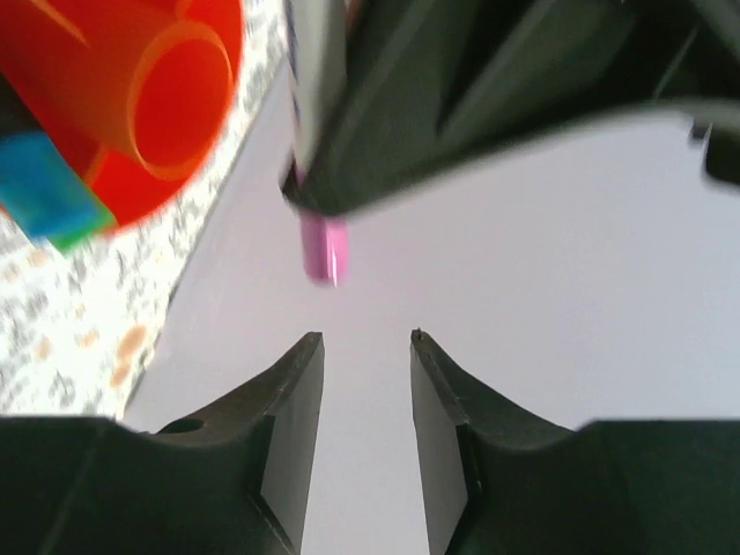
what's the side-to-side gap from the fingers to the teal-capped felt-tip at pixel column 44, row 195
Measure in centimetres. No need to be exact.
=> 11 cm left, approximately.
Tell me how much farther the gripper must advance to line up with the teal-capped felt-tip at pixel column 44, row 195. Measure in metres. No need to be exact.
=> 0.04 m.
